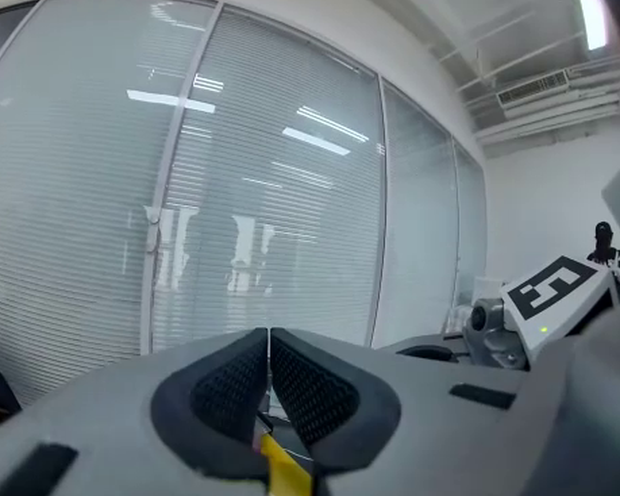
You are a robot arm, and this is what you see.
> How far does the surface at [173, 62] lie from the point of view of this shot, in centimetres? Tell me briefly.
The surface at [173, 62] is at a depth of 49 centimetres.
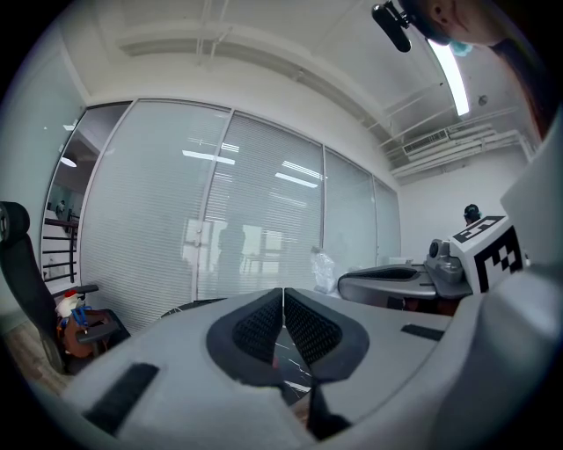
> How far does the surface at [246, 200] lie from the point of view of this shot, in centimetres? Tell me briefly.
The surface at [246, 200] is at a depth of 99 centimetres.
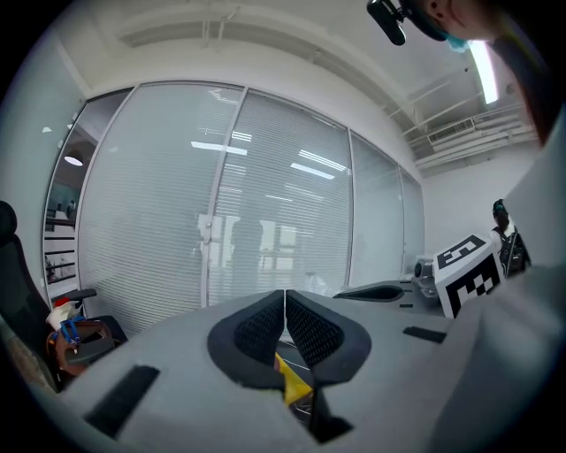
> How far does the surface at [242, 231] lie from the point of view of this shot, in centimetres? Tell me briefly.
The surface at [242, 231] is at a depth of 76 centimetres.
